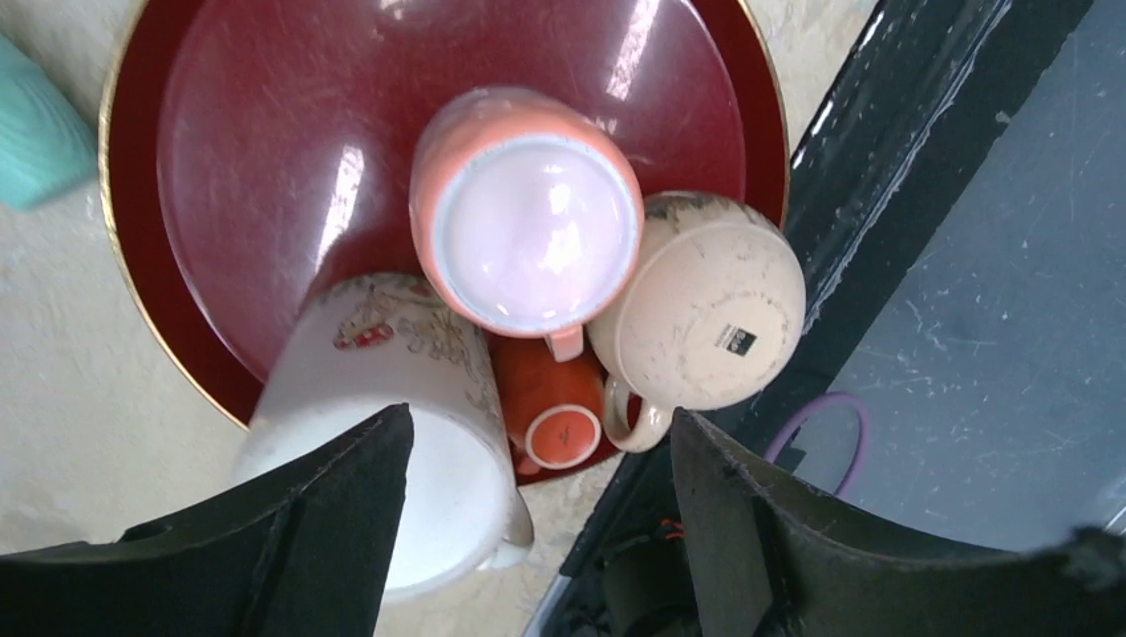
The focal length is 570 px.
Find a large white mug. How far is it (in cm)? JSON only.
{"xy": [400, 345], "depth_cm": 21.5}
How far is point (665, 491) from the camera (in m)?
0.382
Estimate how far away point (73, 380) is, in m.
0.270
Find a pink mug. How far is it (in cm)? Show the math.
Location: (527, 214)
Edge pixels: (470, 318), (574, 110)
Apparent size = √((574 − 470)² + (318 − 110)²) = 233 px
Physical size ≈ 7.8 cm
Distance from the camera = focal length × physical size ÷ apparent size = 570 × 7.8 ÷ 233 = 19.1 cm
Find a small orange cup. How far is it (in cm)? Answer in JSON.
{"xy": [558, 413], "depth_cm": 27.3}
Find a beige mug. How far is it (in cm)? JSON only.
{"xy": [704, 312], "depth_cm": 22.6}
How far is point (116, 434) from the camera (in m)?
0.287
